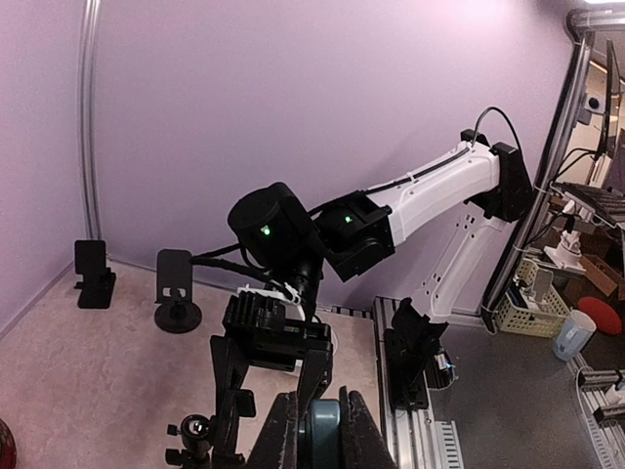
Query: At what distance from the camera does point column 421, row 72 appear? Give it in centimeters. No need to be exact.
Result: approximately 57 cm
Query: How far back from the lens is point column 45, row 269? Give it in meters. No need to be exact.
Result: approximately 0.60 m
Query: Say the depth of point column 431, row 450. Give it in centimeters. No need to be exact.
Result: approximately 45 cm
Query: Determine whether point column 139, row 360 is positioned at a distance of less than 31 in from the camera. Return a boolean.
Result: true
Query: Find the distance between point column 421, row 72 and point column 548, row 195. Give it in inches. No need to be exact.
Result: approximately 15 in
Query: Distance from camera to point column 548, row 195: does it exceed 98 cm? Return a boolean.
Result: false
